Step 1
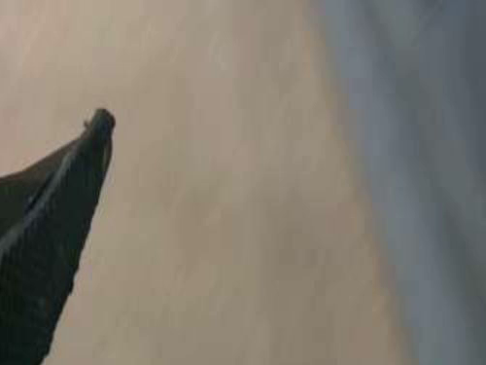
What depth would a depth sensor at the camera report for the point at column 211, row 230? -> approx. 465mm
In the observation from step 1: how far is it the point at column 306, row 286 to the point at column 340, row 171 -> approx. 116mm
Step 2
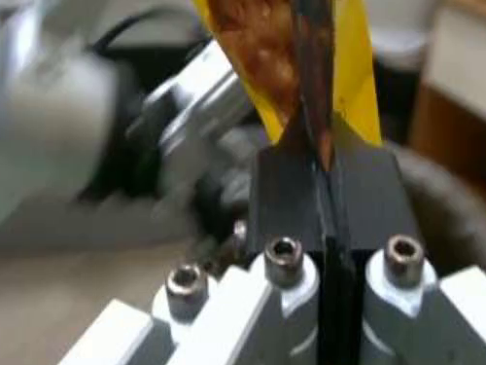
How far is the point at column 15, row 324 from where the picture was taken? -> approx. 800mm
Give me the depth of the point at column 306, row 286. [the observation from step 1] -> approx. 460mm
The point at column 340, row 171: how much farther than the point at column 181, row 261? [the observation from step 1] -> approx. 79mm
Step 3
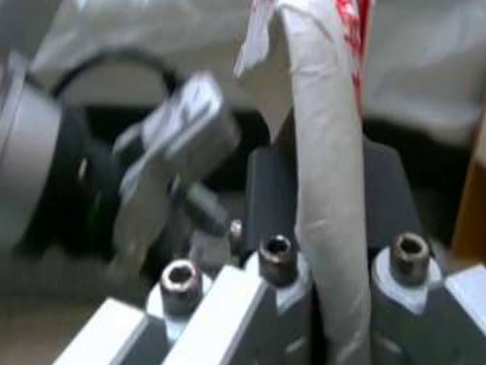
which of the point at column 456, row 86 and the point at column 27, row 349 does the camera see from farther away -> the point at column 456, row 86
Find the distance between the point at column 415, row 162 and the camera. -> approx. 1052mm
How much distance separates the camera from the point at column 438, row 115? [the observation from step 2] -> approx. 1127mm
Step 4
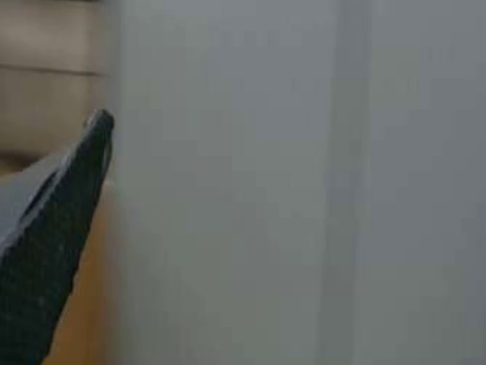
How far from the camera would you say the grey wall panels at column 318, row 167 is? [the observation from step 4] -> approx. 985mm
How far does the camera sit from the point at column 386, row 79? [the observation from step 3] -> approx. 930mm
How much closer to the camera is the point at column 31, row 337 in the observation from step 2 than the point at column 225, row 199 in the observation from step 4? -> 252mm
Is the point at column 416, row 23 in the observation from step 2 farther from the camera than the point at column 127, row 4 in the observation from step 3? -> yes
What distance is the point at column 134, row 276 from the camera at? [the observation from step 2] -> approx. 906mm
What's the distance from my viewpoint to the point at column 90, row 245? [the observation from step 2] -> approx. 946mm
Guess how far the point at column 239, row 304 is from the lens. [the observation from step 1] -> approx. 440mm
